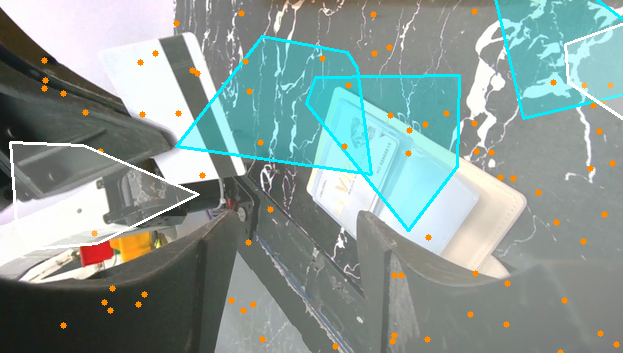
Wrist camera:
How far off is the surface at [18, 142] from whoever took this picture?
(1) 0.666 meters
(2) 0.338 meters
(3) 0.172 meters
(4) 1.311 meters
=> (3)
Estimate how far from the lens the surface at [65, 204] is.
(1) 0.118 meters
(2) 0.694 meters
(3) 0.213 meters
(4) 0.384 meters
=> (4)
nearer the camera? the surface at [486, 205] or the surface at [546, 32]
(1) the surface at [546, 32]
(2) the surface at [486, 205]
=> (1)
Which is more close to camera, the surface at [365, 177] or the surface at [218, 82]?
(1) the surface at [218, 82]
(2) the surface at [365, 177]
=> (2)
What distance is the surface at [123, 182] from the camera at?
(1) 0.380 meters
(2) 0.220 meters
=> (1)
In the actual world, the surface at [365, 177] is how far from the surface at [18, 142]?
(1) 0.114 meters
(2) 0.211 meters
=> (2)
